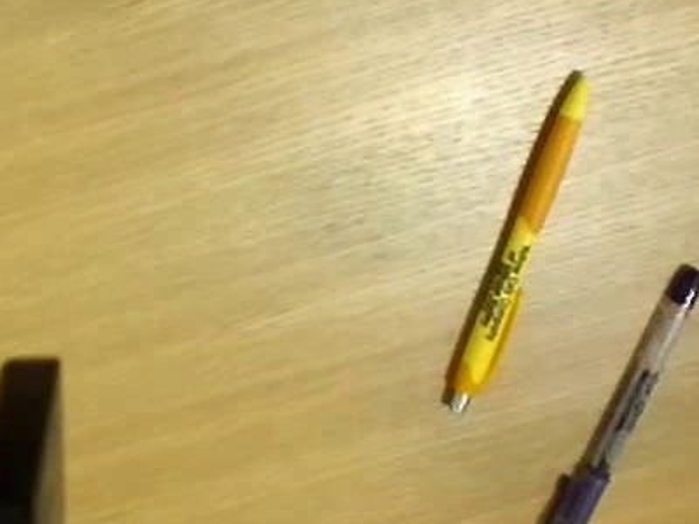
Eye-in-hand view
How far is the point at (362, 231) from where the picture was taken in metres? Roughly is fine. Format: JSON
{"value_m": 0.49}

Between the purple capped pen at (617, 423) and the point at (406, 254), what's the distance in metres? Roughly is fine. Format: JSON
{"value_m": 0.11}

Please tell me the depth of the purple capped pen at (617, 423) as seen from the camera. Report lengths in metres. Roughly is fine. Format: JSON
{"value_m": 0.54}

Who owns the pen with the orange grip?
I can't tell from the photo.

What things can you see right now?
I can see a yellow and orange pen, a clear and purple pen, a wooden surface and part of a dark object.

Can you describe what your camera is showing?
Two pens lie on a light wood-grain surface, with a dark object poking in at the left edge.

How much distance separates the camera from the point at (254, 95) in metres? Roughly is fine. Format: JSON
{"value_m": 0.47}

